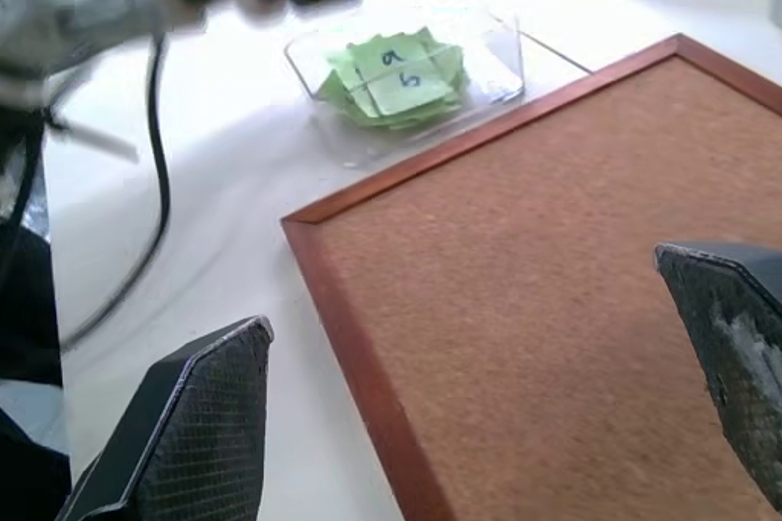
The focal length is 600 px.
Prompt: Is the breadth of the thin paper green note at pixel (397,81) smaller than 6.5 centimeters? True or false?
Response: false

Prompt: Camera-to-thin paper green note at pixel (397,81) range (cm)? Round it. Tell me briefly.
Response: 41 centimeters, roughly.

